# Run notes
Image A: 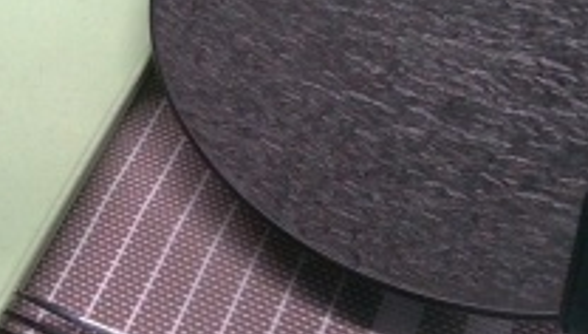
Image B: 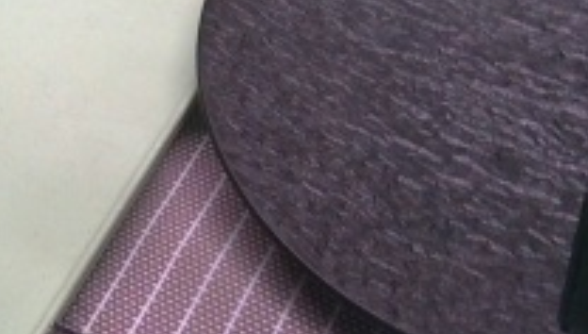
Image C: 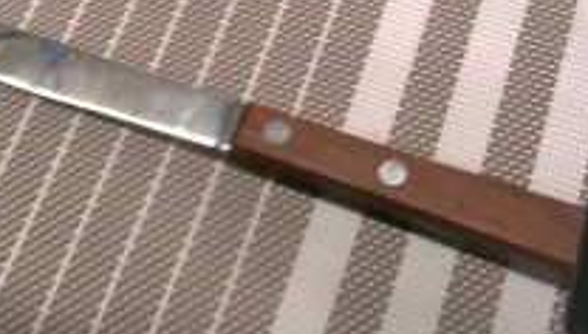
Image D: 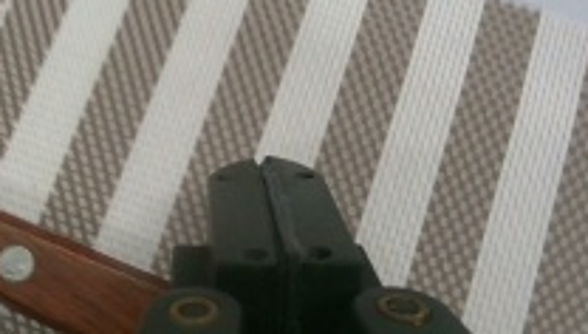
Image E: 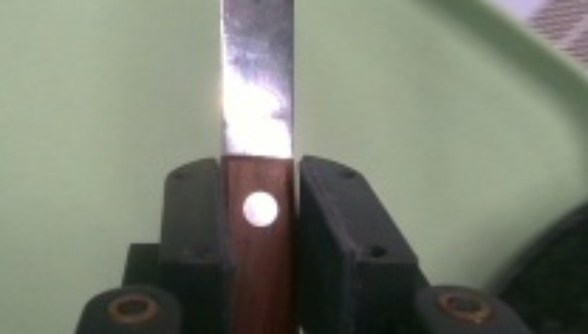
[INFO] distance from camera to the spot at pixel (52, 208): 17.1cm
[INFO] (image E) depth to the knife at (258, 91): 10.2cm
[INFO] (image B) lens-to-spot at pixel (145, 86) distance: 21.8cm
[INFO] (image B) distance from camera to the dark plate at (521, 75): 21.1cm
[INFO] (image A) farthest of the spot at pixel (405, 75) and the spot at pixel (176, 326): the spot at pixel (405, 75)
